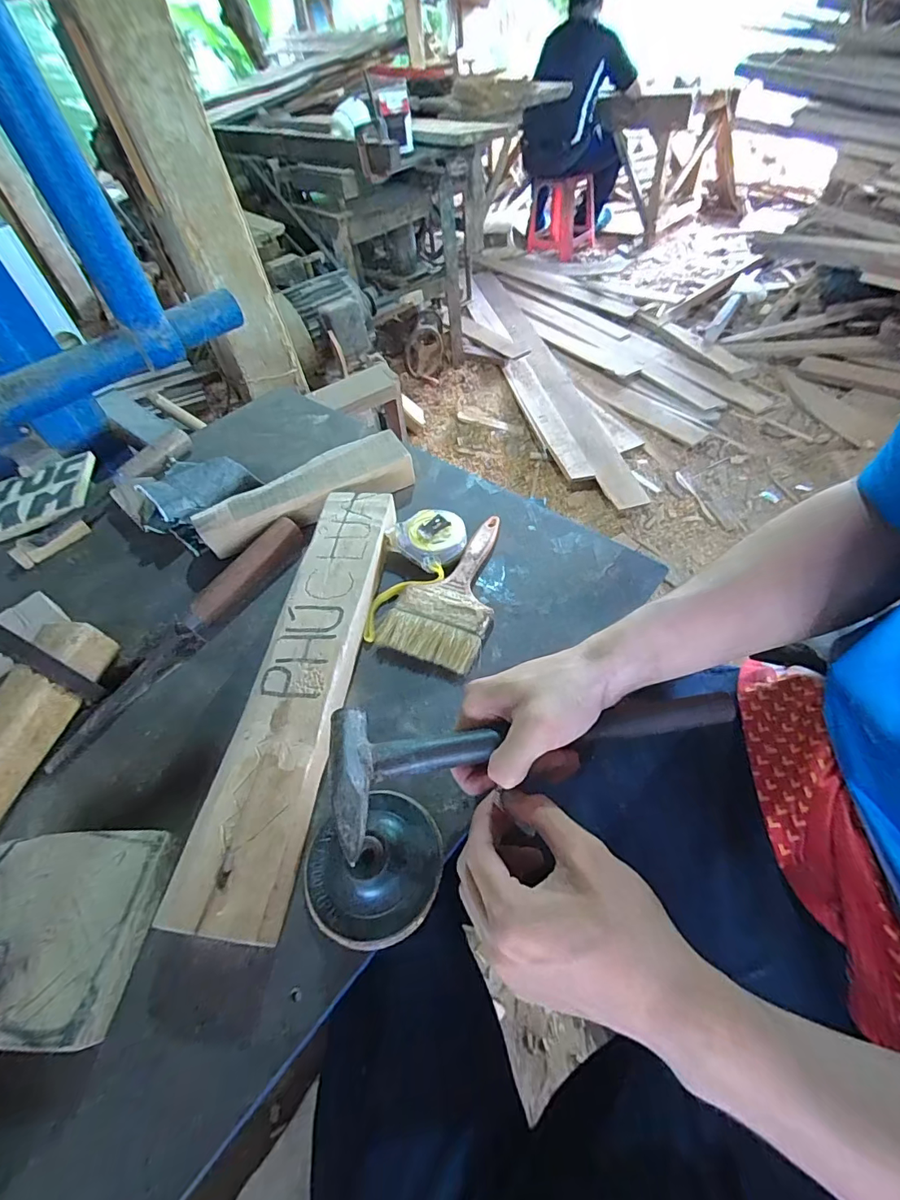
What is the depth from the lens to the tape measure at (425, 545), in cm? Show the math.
Edge pixels: (392, 536), (467, 536)
Physical size across the line of sight ~ 7.7 cm
Size in pixels = 467 - 392 = 75 px
Focal length ~ 480 px
Distance from the camera = focal length * physical size / size in pixels = 480 * 7.7 / 75 = 49.3 cm
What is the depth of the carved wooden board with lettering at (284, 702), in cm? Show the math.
Edge pixels: (389, 496), (212, 939)
Physical size across the line of sight ~ 40.6 cm
Size in pixels = sqrt((389 - 212)**2 + (939 - 496)**2) = 477 px
Distance from the camera = focal length * physical size / size in pixels = 480 * 40.6 / 477 = 40.9 cm
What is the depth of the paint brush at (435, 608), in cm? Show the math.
Edge pixels: (495, 516), (441, 669)
Physical size across the line of sight ~ 15.8 cm
Size in pixels = sqrt((495 - 441)**2 + (669 - 516)**2) = 162 px
Distance from the camera = focal length * physical size / size in pixels = 480 * 15.8 / 162 = 46.8 cm
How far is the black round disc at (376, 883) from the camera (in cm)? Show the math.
Edge pixels: (374, 791), (374, 952)
Physical size across the line of sight ~ 10.5 cm
Size in pixels = 952 - 791 = 161 px
Distance from the camera = focal length * physical size / size in pixels = 480 * 10.5 / 161 = 31.3 cm
